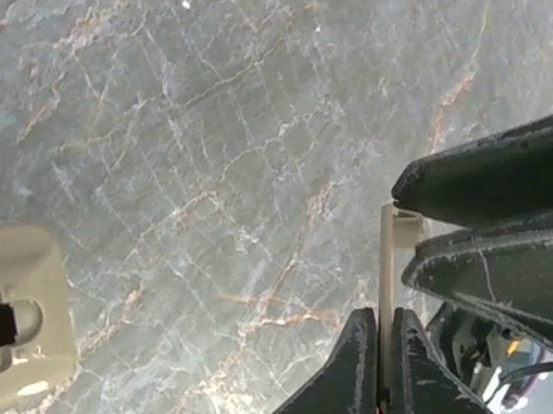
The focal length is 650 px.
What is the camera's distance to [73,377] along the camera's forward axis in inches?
8.59

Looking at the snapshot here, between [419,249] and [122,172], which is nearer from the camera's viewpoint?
[419,249]

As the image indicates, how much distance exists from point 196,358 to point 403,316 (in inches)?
5.56

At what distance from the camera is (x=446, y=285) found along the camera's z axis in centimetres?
14.3

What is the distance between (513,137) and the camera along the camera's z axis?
158 mm

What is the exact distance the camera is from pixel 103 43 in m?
0.225

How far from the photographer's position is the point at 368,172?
0.342 meters

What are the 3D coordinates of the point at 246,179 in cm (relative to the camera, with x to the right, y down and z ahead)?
(-1.1, -1.1, 27.5)

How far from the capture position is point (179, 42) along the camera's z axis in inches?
9.80

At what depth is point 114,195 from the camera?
22.9cm

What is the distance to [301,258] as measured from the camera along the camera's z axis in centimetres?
30.2

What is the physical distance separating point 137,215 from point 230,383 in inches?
3.24

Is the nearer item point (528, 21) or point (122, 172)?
point (122, 172)

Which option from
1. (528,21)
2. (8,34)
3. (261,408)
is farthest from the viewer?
(528,21)

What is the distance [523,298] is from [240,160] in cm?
15.2

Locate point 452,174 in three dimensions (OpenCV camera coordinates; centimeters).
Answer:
(4.6, -0.8, 16.3)

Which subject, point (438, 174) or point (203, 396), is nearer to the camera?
point (438, 174)

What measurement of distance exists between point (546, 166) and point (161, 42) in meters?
0.145

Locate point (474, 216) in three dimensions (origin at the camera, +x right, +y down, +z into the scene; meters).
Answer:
(0.055, 0.003, 0.172)

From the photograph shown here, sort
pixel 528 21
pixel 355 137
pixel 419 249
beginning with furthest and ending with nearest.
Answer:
pixel 528 21
pixel 355 137
pixel 419 249

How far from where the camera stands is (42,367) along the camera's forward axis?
0.617ft

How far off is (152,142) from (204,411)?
0.107 metres

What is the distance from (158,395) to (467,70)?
30.0 centimetres
